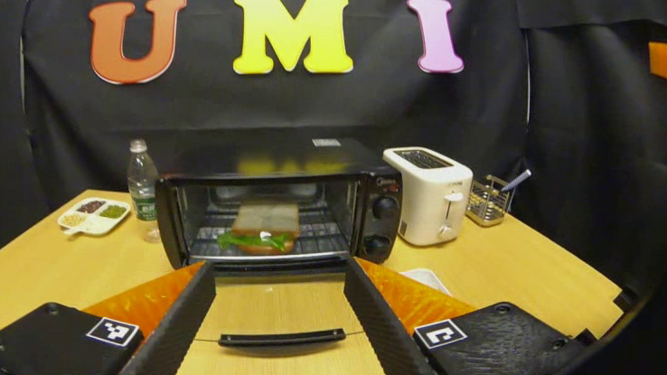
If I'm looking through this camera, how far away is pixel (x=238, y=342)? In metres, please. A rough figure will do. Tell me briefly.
0.27 metres.
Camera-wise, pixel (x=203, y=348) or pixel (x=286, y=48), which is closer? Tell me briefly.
It's pixel (x=203, y=348).
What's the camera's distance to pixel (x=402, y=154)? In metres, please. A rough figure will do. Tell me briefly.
I'd say 0.59 metres.
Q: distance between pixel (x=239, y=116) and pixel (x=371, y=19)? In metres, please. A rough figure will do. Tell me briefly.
They're about 0.50 metres apart.
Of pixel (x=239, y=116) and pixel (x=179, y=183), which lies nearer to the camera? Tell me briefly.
Pixel (x=179, y=183), it seems.
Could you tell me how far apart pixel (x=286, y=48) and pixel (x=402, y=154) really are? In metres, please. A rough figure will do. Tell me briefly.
Around 0.45 metres, point to point.
